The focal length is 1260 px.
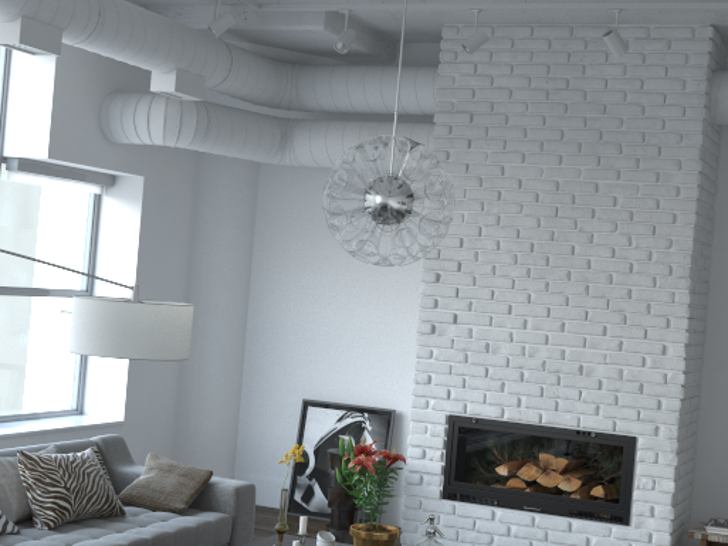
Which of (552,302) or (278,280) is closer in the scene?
(552,302)

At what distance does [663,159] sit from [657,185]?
15 cm

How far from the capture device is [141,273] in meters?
8.28

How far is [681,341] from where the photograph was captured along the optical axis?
700cm

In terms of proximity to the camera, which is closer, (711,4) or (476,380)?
(711,4)

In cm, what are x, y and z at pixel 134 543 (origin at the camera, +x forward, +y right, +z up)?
(557, -99, -118)

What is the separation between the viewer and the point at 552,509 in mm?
7292

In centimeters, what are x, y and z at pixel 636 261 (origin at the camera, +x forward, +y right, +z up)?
(715, 157, 7)

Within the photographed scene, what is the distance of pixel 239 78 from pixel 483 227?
175cm

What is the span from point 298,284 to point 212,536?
2.87m

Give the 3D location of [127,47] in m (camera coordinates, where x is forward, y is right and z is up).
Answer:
(6.82, -1.25, 1.20)

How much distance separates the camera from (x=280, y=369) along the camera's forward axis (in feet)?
28.8

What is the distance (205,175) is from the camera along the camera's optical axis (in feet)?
28.7

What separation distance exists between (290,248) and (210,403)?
1191mm

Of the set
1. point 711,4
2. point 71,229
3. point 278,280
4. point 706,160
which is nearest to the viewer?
point 711,4

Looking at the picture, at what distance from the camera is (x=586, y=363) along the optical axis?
23.8 ft

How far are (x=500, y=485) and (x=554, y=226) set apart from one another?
158cm

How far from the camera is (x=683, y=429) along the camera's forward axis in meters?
7.11

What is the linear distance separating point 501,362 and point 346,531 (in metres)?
1.37

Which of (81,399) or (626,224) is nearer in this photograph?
(626,224)

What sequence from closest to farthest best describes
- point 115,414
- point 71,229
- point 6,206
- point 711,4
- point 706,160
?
1. point 711,4
2. point 706,160
3. point 115,414
4. point 6,206
5. point 71,229

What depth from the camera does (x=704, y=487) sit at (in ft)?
24.6

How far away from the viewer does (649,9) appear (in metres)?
6.46
